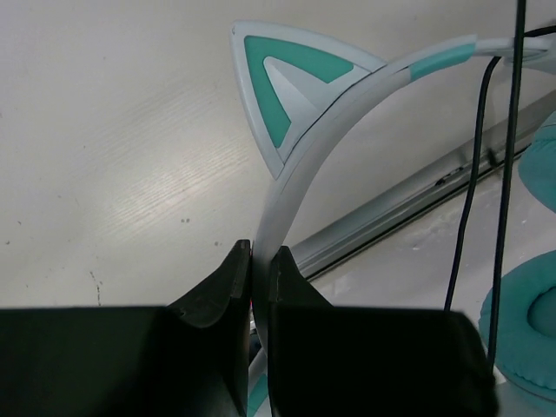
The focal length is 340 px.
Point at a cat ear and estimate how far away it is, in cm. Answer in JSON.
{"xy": [292, 71], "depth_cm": 10.7}
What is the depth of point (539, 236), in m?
0.371
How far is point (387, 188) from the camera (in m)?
0.366
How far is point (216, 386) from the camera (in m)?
0.062
